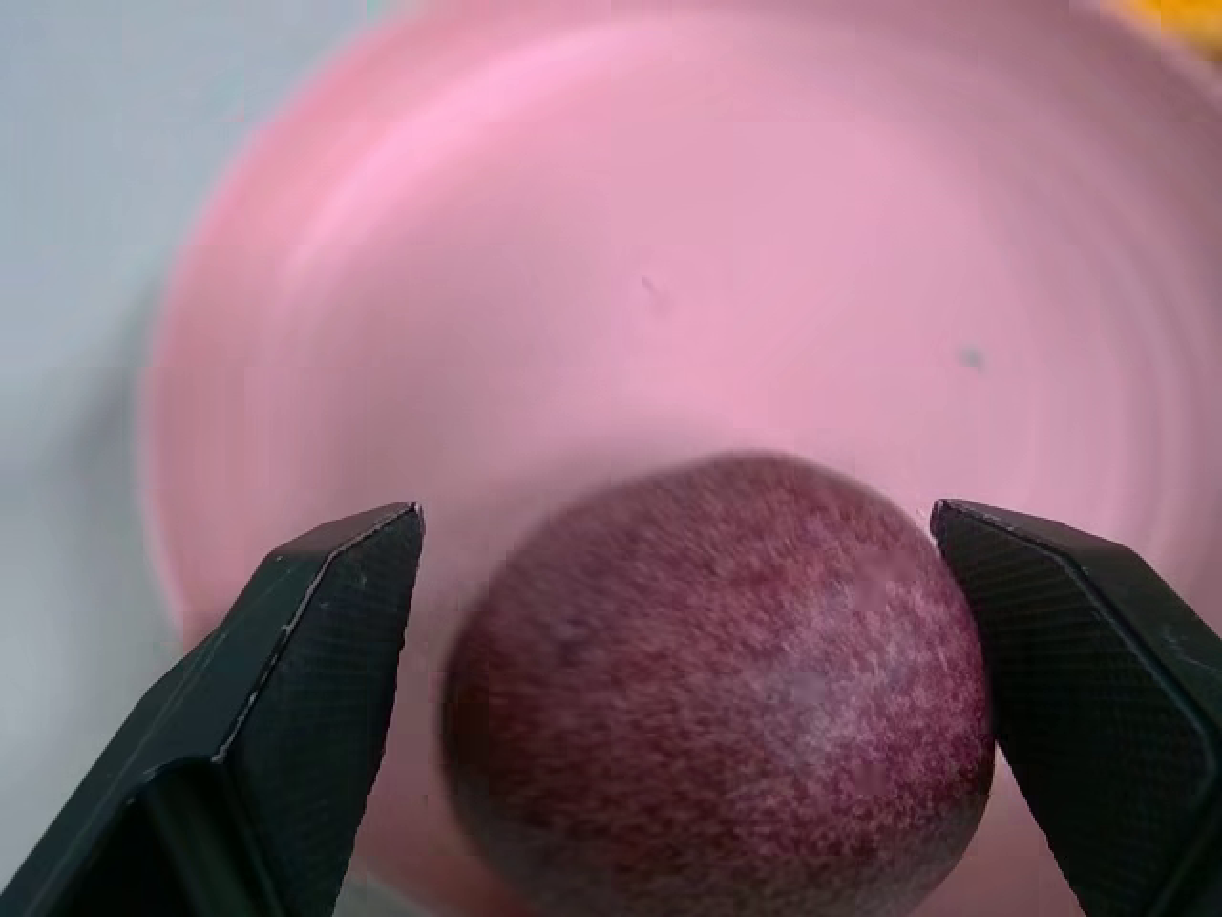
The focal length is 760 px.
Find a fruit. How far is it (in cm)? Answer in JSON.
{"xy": [726, 690], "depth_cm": 6.7}
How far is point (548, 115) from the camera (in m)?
0.156
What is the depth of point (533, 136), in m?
0.155
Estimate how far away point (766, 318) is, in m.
0.136
